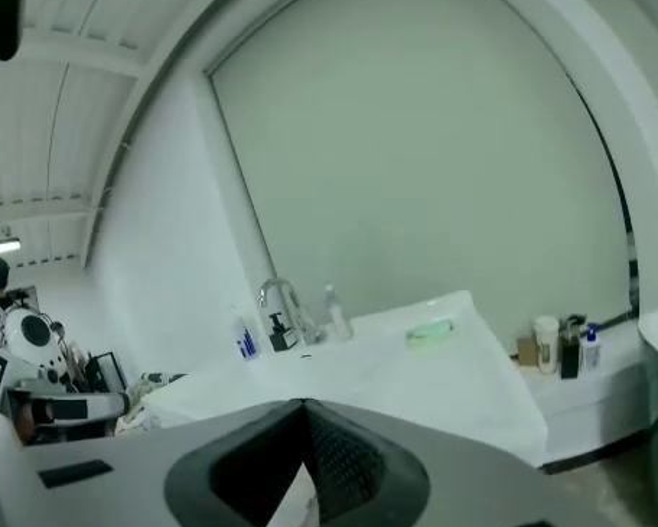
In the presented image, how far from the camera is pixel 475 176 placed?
2.336 feet

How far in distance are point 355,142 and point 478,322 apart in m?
0.79

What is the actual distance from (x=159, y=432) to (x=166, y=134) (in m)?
1.75

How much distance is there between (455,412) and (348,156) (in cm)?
91.9

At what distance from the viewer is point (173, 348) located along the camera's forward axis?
52.74 inches

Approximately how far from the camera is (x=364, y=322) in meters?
0.69

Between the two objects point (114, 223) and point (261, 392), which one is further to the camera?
point (114, 223)

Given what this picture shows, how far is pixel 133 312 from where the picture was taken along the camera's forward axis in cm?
164.9

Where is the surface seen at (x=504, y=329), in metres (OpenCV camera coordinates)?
(0.687, 0.234, 0.706)

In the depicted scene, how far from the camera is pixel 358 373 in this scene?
1.396ft

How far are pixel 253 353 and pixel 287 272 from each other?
421mm

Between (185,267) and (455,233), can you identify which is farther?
(185,267)

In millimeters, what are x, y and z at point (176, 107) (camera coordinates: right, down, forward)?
(-938, -1044, 1079)

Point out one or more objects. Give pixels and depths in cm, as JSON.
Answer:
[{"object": "counter", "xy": [443, 377], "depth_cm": 29.4}]

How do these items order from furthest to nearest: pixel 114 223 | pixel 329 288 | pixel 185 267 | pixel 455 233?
pixel 114 223 → pixel 185 267 → pixel 455 233 → pixel 329 288

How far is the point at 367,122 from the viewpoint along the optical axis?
0.83 meters

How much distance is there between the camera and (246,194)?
110.8 centimetres

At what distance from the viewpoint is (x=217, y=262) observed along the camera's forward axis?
1.00 m
